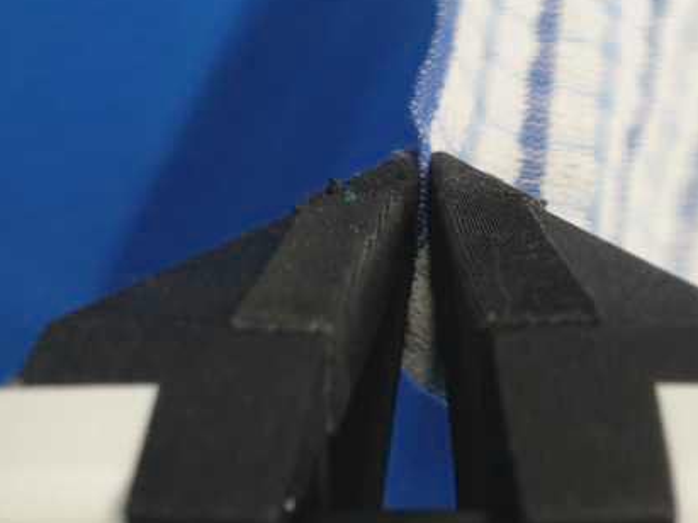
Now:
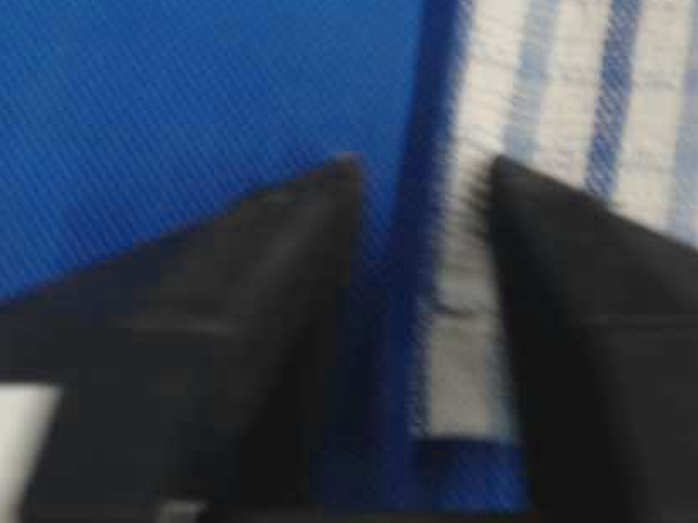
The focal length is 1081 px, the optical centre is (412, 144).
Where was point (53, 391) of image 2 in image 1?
on the gripper
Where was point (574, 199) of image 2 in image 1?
on the gripper
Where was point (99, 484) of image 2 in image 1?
on the gripper
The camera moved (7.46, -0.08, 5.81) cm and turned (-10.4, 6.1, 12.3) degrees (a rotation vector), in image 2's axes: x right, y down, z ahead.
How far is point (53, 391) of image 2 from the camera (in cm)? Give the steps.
Match in image 1: it moves with the camera, so can't triangulate
Depth ~ 7.6 cm
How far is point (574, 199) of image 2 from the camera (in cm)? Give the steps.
Match in image 1: it moves with the camera, so can't triangulate
Depth ~ 13.6 cm
